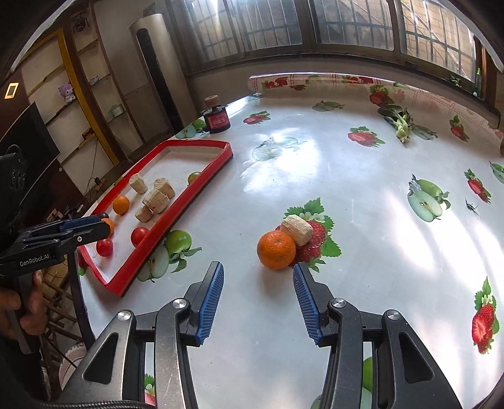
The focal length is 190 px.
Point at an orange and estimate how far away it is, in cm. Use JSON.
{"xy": [275, 246], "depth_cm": 16.9}
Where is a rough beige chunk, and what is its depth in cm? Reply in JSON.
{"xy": [137, 182], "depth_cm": 30.7}
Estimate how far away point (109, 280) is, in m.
0.211
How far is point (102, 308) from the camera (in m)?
0.183
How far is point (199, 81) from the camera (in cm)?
162.7
